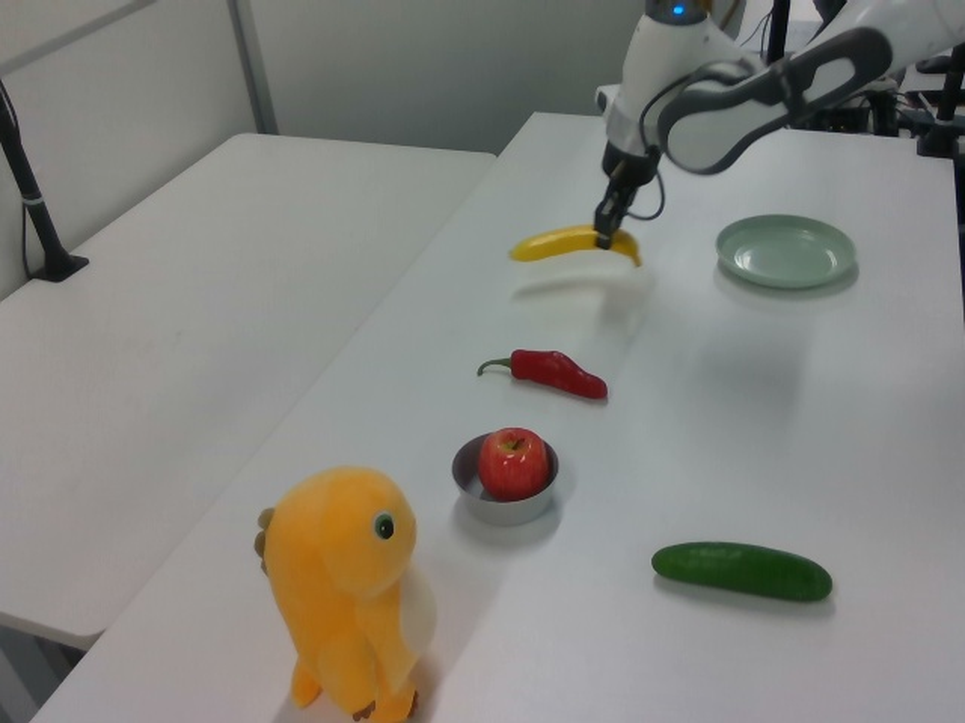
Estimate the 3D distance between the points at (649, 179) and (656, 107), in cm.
12.2
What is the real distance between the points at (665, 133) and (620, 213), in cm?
23.1
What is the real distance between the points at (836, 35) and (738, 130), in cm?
13.3
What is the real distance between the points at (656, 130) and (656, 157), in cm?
5.8
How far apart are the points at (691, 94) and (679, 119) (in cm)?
3.3
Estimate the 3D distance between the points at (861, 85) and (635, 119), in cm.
28.5
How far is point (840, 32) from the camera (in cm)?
93.0
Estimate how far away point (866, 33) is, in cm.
91.5
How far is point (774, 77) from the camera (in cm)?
96.5
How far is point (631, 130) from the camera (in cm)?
115.5
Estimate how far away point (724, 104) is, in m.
1.00
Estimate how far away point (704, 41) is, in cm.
106.4
